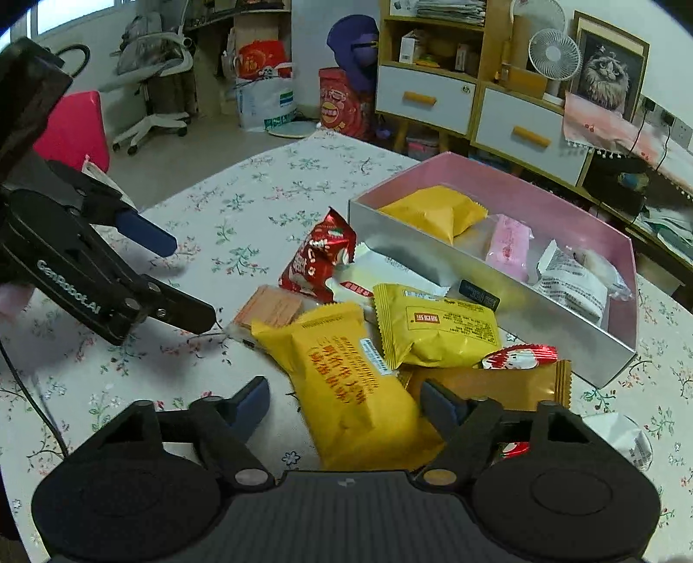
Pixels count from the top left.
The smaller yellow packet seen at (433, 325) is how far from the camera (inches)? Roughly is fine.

7

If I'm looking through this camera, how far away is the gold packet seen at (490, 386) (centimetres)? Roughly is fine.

15

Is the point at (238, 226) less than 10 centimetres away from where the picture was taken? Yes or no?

no

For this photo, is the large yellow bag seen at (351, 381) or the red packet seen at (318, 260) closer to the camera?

large yellow bag

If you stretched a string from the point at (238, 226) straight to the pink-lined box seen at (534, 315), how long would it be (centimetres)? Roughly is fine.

28

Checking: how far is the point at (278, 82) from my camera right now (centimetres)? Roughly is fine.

127

